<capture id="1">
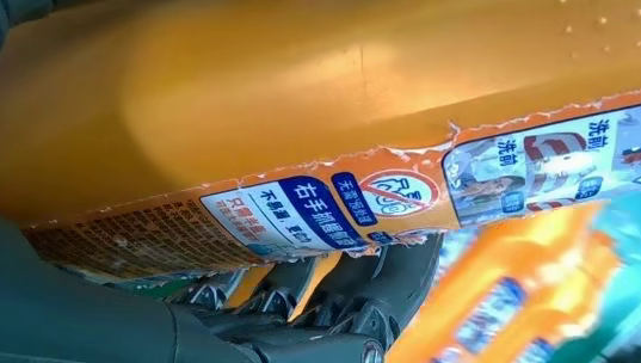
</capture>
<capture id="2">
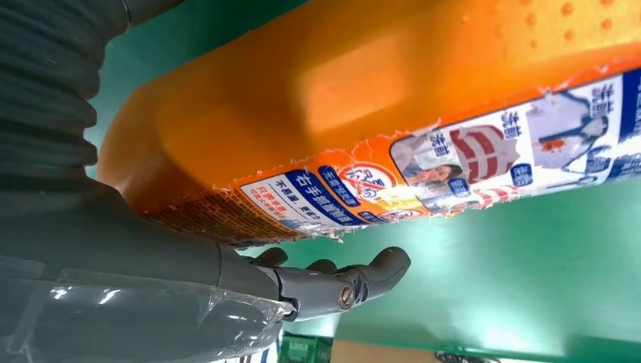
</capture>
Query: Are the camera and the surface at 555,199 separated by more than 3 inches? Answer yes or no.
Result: Yes.
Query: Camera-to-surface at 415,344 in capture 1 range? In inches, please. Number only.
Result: 12.1
